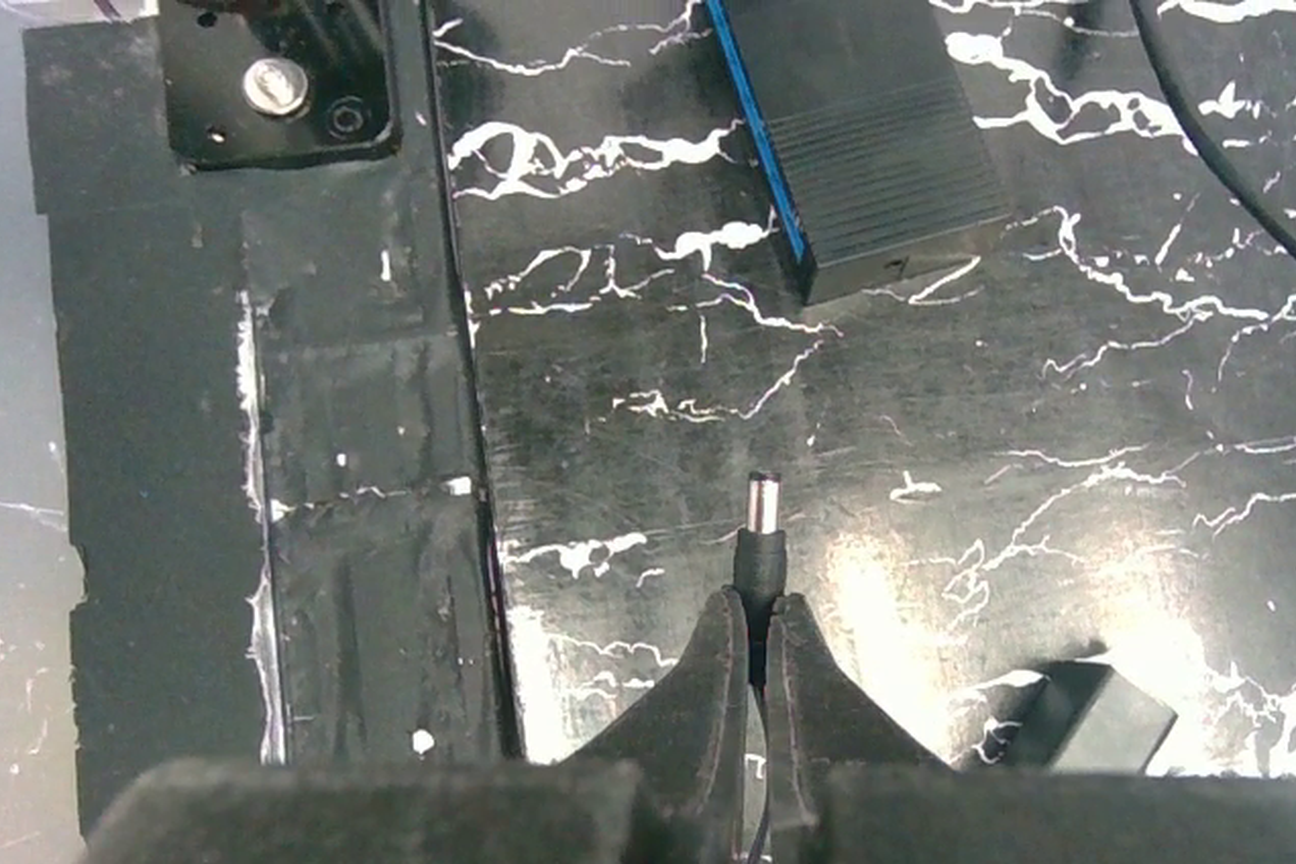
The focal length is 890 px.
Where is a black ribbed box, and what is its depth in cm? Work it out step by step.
Location: (881, 174)
Edges: (761, 155), (961, 90)
Apparent span = √((961 - 761)² + (155 - 90)²) = 210 px
Real span ≈ 6.8 cm
Depth = focal length × real span / apparent span = 890 × 6.8 / 210 = 28.8 cm
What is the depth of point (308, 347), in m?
0.278
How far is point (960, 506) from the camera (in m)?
0.286
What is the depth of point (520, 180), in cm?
29.0
